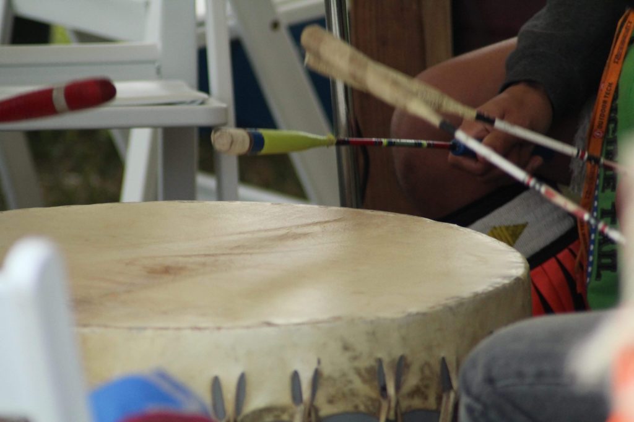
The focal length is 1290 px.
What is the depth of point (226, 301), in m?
1.44
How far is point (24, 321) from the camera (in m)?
1.07
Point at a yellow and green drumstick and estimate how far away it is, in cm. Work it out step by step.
Pixel: (300, 140)
Endpoints: (211, 140), (458, 144)
Size in the image = sqrt((458 - 211)^2 + (144 - 140)^2) = 247 px
Physical size ≈ 33.9 cm
Distance from the camera = focal length * physical size / size in the image = 1290 * 33.9 / 247 = 177.0 cm
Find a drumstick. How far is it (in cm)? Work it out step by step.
Pixel: (418, 106)
Endpoints: (304, 35), (623, 241)
Size in the image = sqrt((623 - 304)^2 + (241 - 35)^2) = 380 px
Physical size ≈ 46.7 cm
Distance from the camera = focal length * physical size / size in the image = 1290 * 46.7 / 380 = 158.5 cm
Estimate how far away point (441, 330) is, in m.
1.45
